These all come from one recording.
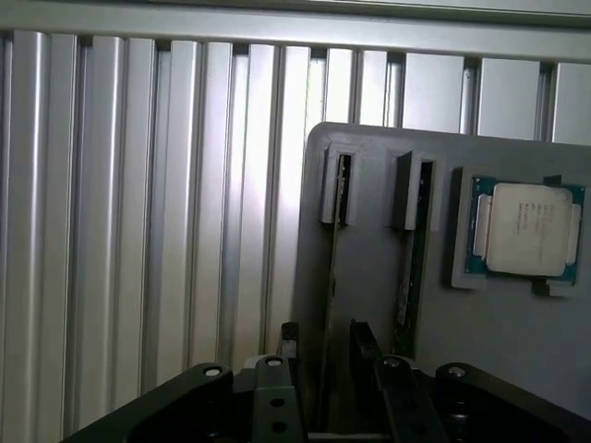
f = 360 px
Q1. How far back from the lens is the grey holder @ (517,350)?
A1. Around 18.3cm.

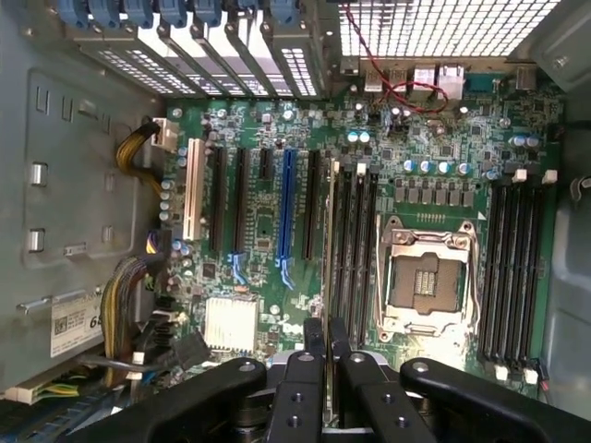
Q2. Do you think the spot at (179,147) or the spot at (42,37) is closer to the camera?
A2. The spot at (42,37).

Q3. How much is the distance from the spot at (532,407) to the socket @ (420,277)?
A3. Around 21.1cm.

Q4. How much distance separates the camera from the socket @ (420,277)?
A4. Around 28.8cm.

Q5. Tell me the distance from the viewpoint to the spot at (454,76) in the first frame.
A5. Around 18.5cm.

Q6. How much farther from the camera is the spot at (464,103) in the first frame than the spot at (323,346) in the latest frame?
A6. 6.5cm.

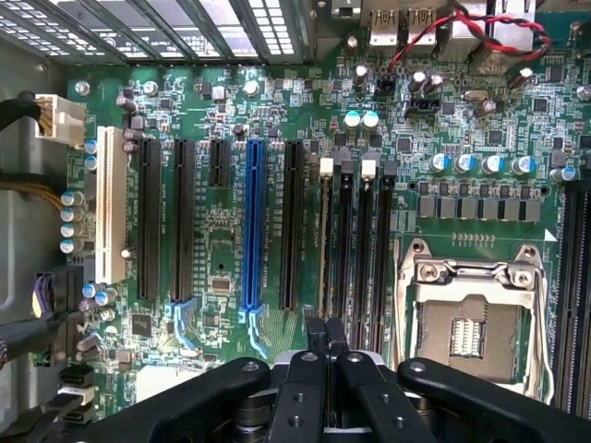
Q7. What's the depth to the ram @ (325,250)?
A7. Around 19.5cm.

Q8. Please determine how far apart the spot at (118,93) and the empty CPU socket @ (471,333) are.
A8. Around 23.5cm.

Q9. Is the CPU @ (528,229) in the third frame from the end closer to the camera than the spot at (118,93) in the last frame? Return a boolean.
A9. True

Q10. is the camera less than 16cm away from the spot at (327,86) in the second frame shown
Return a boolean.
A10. False

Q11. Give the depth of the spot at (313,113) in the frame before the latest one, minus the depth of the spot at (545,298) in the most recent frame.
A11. 11.7cm.

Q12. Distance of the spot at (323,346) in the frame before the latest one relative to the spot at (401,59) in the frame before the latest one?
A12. Around 21.7cm.

